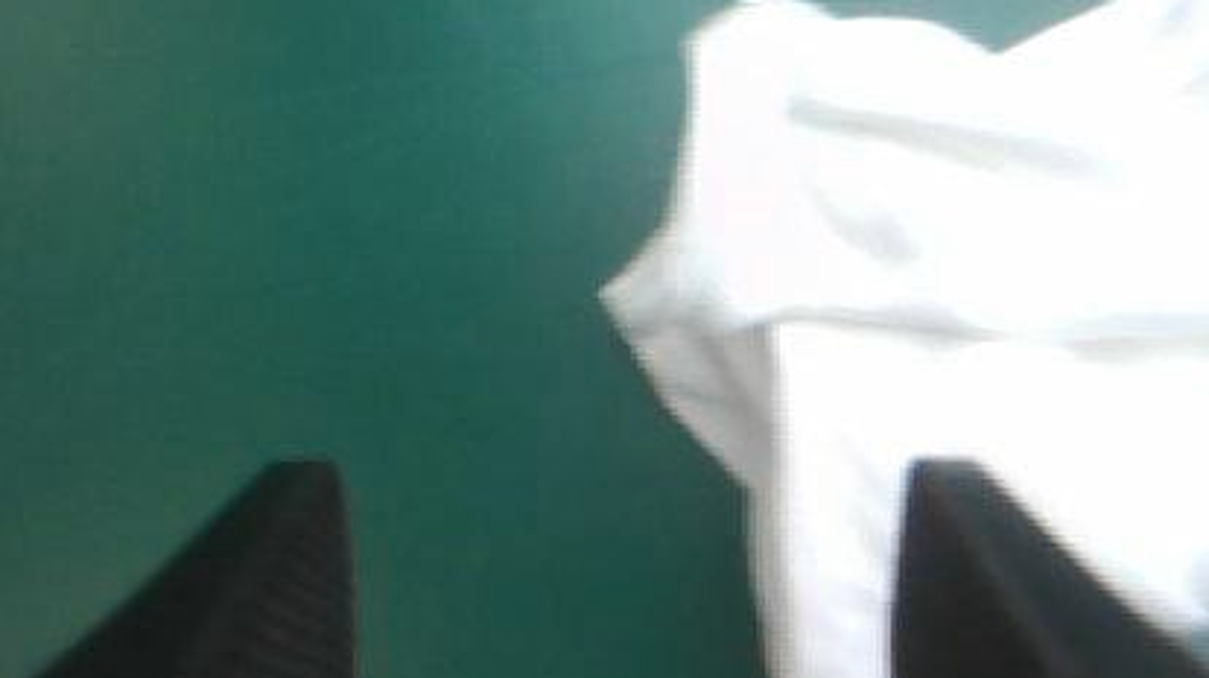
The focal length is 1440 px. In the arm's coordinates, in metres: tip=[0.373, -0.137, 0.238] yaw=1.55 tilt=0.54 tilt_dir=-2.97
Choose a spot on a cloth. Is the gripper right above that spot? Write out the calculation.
Cloth: pixel (1204, 261)
Spot straight below the gripper: (724, 485)
Offset right in the picture ≈ 0.086 m
Offset up in the picture ≈ 0.038 m
Picture right, in the arm's axes = (cos(yaw), sin(yaw)) = (cos(1.55), sin(1.55)) = (0.021, 1.000)
Picture up, in the arm's axes = (-sin(yaw), cos(yaw)) = (-1.000, 0.021)
Move = offset right × picture right + offset up × picture up = 0.086 × (0.021, 1.000) + 0.038 × (-1.000, 0.021) = (-0.036, 0.087) m
Target = tip + move = (0.373, -0.137) + (-0.036, 0.087) = (0.337, -0.050) m
Distance to move = √((-0.036)² + 0.087²) = 0.094 m
Lined up (within 0.02 m)? 0.094 ≥ 0.02, so no
